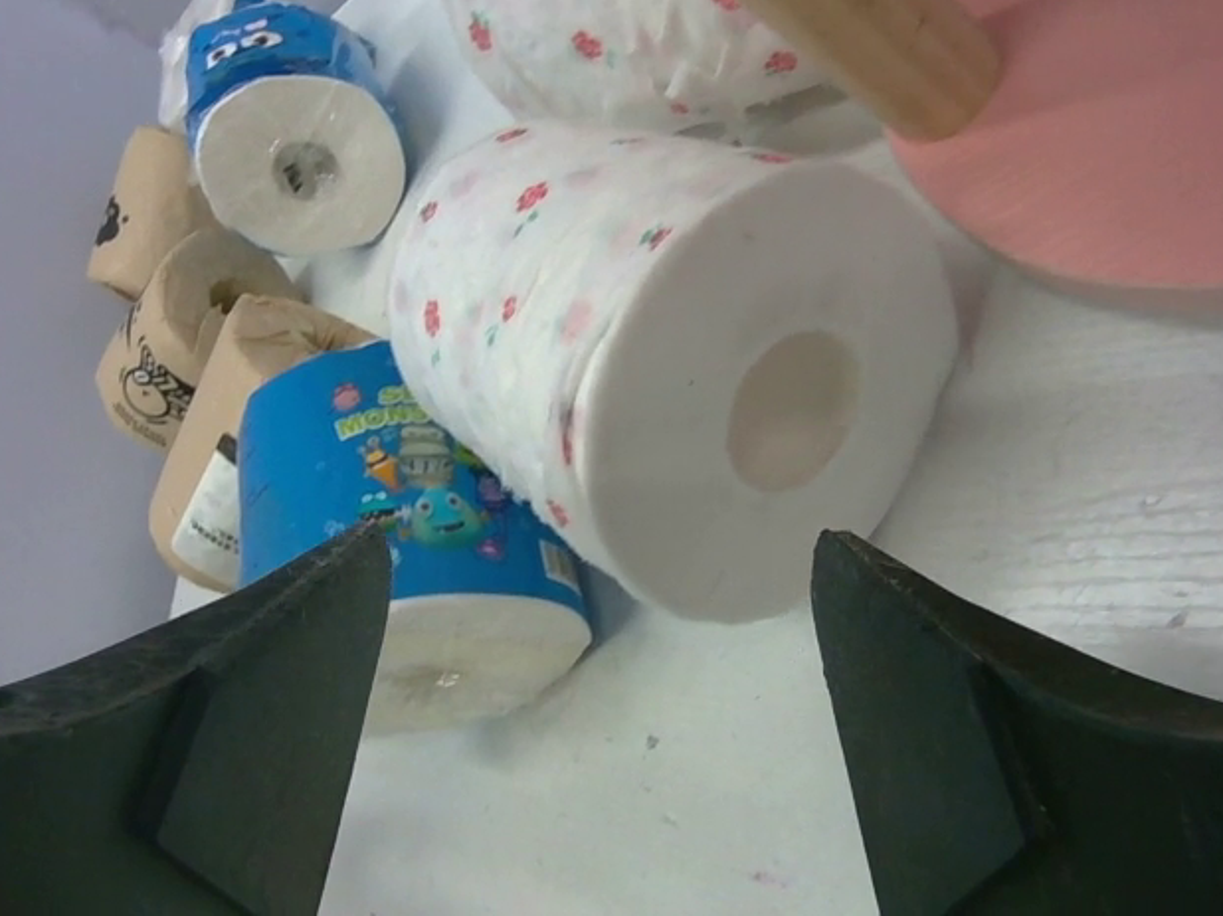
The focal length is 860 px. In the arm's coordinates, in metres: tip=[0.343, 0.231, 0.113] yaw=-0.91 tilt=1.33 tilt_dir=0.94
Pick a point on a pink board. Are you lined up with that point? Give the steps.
Pink board: at (1202, 163)
Where the gripper would land if lowered straight down: (913, 605)
Error right in the image: about 0.086 m
Error up in the image: about 0.074 m
Image right, in the arm's axes = (cos(yaw), sin(yaw)) = (cos(-0.91), sin(-0.91)) = (0.614, -0.790)
Image up, in the arm's axes = (-sin(yaw), cos(yaw)) = (0.790, 0.614)
Move = error right * image right + error up * image up = 0.086 * (0.614, -0.790) + 0.074 * (0.790, 0.614) = (0.111, -0.023) m
Target = tip + move = (0.343, 0.231) + (0.111, -0.023) = (0.454, 0.208) m
Length of the move = sqrt(0.111^2 + (-0.023)^2) = 0.113 m
Lined up (within 0.02 m)? 0.113 >= 0.02, so no
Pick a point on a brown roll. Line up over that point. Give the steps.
Brown roll: at (276, 331)
Where the gripper would land if lowered straight down: (913, 605)
Error right in the image: about -0.245 m
Error up in the image: about 0.138 m
Image right, in the arm's axes = (cos(yaw), sin(yaw)) = (cos(-0.91), sin(-0.91)) = (0.614, -0.790)
Image up, in the arm's axes = (-sin(yaw), cos(yaw)) = (0.790, 0.614)
Move = error right * image right + error up * image up = -0.245 * (0.614, -0.790) + 0.138 * (0.790, 0.614) = (-0.041, 0.278) m
Target = tip + move = (0.343, 0.231) + (-0.041, 0.278) = (0.302, 0.509) m
Length of the move = sqrt((-0.041)^2 + 0.278^2) = 0.281 m
Lined up to begin with (within 0.02 m)? 0.281 >= 0.02, so no
